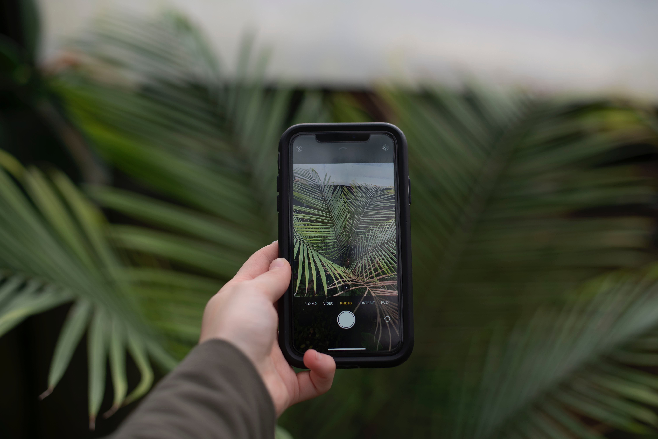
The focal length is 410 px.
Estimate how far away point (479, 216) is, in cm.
36.8
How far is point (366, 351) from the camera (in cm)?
26.0
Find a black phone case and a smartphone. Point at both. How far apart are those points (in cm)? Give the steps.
Black phone case: pixel (401, 246), depth ≈ 26.8 cm
Smartphone: pixel (345, 243), depth ≈ 26.6 cm
Gap across the image ≈ 3.7 cm
Depth gap = 26.8 - 26.6 = 0.2 cm
Straight-line distance = sqrt(gap across the image^2 + depth gap^2) = sqrt(3.7^2 + 0.2^2) = 3.7 cm
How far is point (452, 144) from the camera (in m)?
0.372
